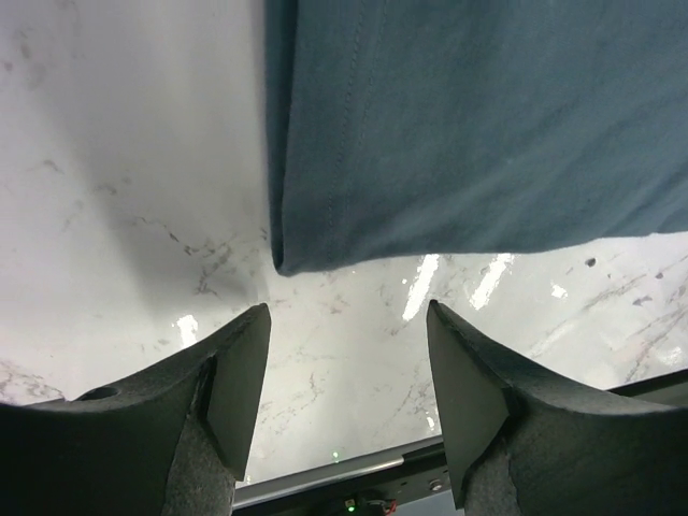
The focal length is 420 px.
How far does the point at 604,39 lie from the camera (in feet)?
0.394

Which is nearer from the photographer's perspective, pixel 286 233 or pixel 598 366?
pixel 286 233

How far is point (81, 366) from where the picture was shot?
152 mm

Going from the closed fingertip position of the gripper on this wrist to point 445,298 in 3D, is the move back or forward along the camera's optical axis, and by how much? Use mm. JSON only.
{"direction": "forward", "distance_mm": 45}

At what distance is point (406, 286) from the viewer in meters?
0.179

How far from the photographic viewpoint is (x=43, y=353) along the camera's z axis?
0.142 metres

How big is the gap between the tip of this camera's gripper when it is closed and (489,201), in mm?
64

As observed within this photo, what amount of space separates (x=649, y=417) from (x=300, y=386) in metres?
0.183

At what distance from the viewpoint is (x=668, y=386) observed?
0.439m

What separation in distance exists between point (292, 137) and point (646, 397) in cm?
49.5

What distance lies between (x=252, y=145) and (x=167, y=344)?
88 mm

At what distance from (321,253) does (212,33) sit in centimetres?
6.7

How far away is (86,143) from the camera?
100mm

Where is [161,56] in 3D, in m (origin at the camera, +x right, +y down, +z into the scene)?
(-0.042, -0.045, 0.092)

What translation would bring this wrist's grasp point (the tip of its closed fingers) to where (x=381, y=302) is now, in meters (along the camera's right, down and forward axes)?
(0.015, 0.000, 0.031)

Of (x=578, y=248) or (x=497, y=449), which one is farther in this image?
(x=578, y=248)

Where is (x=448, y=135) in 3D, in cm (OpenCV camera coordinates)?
(3.0, -3.7, 12.6)

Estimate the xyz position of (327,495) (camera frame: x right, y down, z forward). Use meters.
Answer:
(-0.018, 0.180, 0.319)

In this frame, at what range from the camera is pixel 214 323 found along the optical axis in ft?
0.518

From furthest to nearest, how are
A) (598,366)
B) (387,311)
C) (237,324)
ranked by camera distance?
(598,366)
(387,311)
(237,324)

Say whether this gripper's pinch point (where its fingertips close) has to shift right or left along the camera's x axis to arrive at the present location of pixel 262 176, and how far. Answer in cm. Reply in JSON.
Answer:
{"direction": "left", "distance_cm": 2.3}

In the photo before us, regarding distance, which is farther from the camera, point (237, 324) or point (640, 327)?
point (640, 327)

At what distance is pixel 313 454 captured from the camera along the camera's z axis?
0.276m

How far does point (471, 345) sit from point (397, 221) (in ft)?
0.180

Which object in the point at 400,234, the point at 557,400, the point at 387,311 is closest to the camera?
the point at 557,400

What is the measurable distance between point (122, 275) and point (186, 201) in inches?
1.34

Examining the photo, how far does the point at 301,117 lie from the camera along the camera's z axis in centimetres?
10.8
